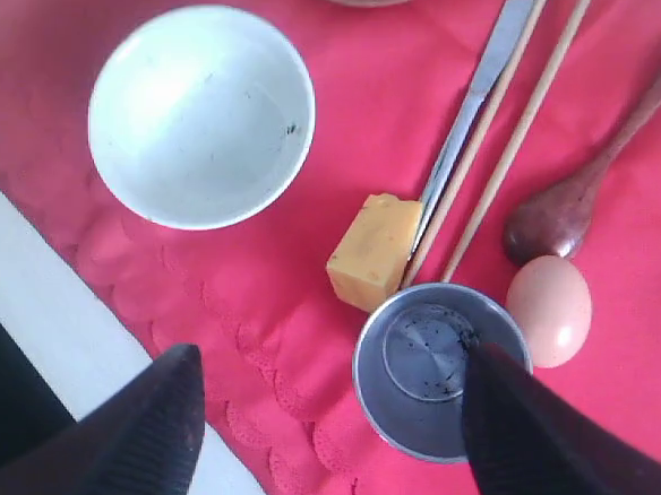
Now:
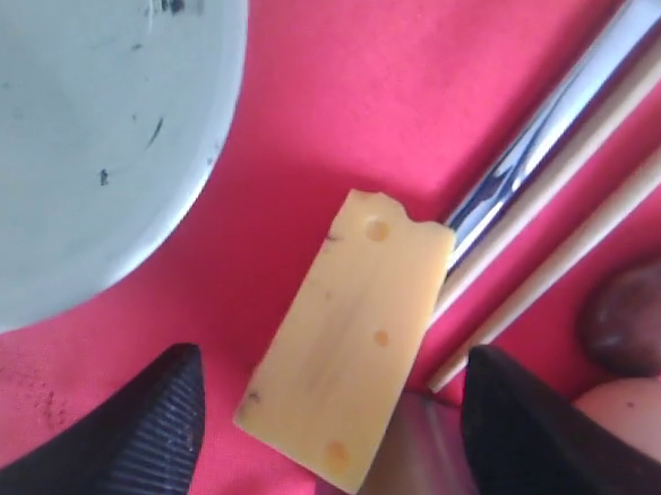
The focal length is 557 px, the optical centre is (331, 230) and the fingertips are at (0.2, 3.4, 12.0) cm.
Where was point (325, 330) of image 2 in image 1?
[364, 235]
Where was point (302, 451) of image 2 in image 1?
[357, 273]
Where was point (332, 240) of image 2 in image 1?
[364, 208]
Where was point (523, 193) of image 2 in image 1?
[450, 180]
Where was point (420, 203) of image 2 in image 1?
[405, 196]
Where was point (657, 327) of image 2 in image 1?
[534, 228]
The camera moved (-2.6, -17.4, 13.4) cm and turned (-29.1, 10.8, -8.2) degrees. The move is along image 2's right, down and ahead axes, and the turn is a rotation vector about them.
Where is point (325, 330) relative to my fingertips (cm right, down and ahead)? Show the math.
Same point in image 1: (364, 235)
Lens distortion: small
Corrected for the turn = (364, 235) rotated by (29.1, -10.8, 8.2) degrees = (275, -77)
Shift in y = -77 - 330 = -407 px
Pixels from centre = -77 - 230 = -307 px
Depth = (focal length · move down - pixels from centre · move ahead) / shift = (557 · (-17.4) - (-307) · 13.4) / (-407) = (-9691.8 - (-4113.8)) / (-407) = -5578 / (-407) = 13.7 cm
Right of the camera = (x - centre x) · depth / focal length = (325 - 331) · 13.7 / 557 = -0.1 cm
Down from the camera = (y - centre y) · depth / focal length = (330 - 230) · 13.7 / 557 = 2.5 cm
Offset = (right, down, depth) - fingertips = (-0.1, 2.5, 13.7) - (0.2, 3.4, 12.0) = (-0.3, -0.9, 1.7) cm
Would the fingertips close on that exact spot? no
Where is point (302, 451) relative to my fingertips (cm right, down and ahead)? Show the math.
Same point in image 1: (357, 273)
Lens distortion: small
Corrected for the turn = (357, 273) rotated by (29.1, -10.8, 8.2) degrees = (262, -31)
Shift in y = -31 - 451 = -482 px
Pixels from centre = -31 - 230 = -261 px
Depth = (focal length · move down - pixels from centre · move ahead) / shift = (557 · (-17.4) - (-261) · 13.4) / (-482) = (-9691.8 - (-3497.4)) / (-482) = -6194.4 / (-482) = 12.9 cm
Right of the camera = (x - centre x) · depth / focal length = (302 - 331) · 12.9 / 557 = -0.7 cm
Down from the camera = (y - centre y) · depth / focal length = (451 - 230) · 12.9 / 557 = 5.1 cm
Offset = (right, down, depth) - fingertips = (-0.7, 5.1, 12.9) - (0.2, 3.4, 12.0) = (-0.9, 1.7, 0.9) cm
Would the fingertips close on that exact spot? no
